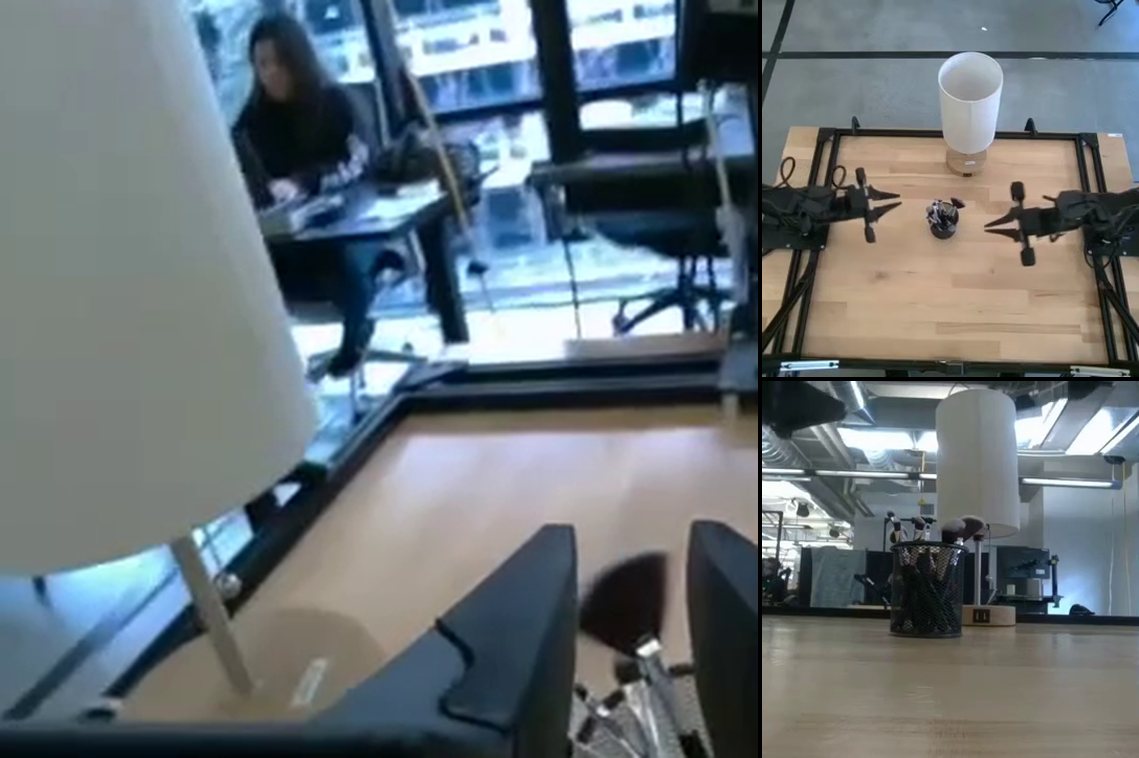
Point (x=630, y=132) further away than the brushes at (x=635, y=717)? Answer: Yes
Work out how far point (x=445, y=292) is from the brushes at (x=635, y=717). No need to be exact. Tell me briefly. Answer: Looks like 2058mm.
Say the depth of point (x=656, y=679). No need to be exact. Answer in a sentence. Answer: I'd estimate 288mm.
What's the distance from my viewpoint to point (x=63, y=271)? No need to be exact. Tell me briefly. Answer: Estimated at 305mm.
